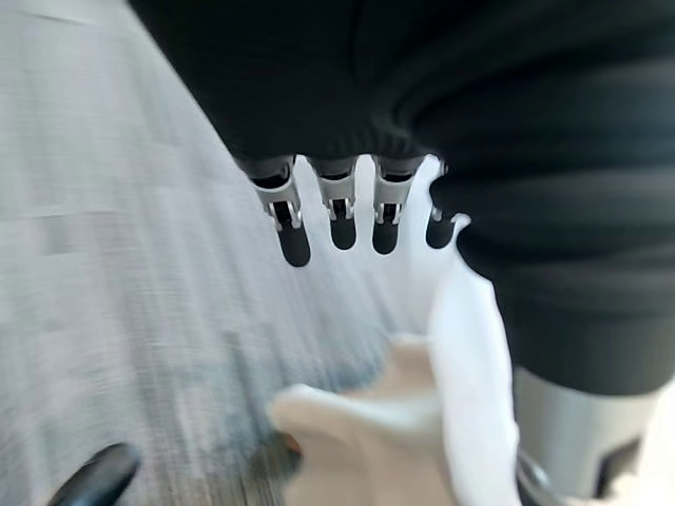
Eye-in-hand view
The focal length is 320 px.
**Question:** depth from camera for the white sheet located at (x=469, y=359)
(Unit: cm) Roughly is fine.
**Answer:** 26 cm.

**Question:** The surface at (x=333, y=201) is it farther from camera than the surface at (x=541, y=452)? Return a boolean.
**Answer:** True

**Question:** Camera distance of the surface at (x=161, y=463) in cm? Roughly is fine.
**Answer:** 46 cm.

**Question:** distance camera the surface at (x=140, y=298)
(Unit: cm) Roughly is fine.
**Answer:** Estimated at 52 cm.

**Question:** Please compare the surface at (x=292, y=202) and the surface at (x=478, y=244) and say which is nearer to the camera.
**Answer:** The surface at (x=478, y=244) is closer.

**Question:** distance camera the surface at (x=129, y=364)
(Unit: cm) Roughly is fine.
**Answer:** Estimated at 48 cm.

